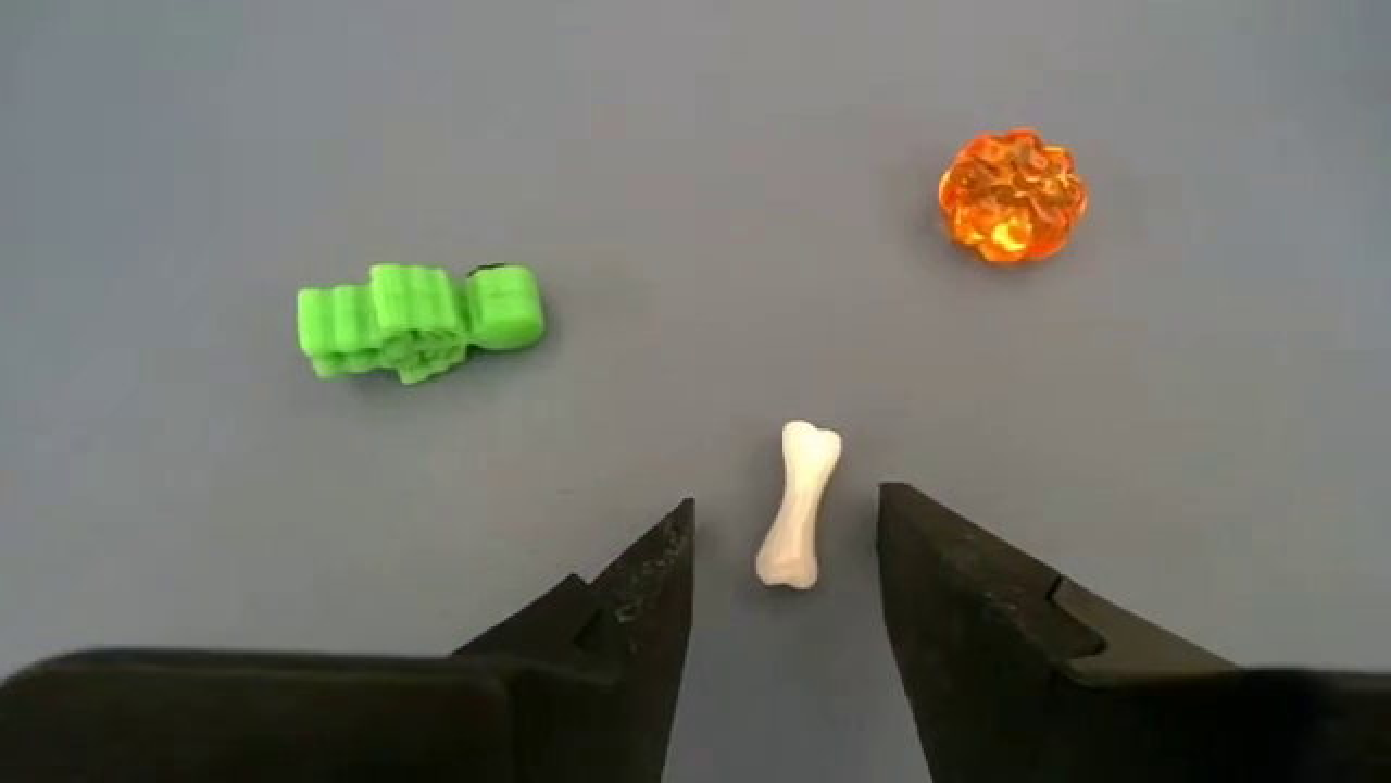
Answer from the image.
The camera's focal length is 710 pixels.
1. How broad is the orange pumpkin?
23 millimeters
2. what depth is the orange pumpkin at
116 millimeters
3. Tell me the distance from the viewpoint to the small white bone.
103 millimeters
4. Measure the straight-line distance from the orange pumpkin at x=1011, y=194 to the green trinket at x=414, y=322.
96 millimeters
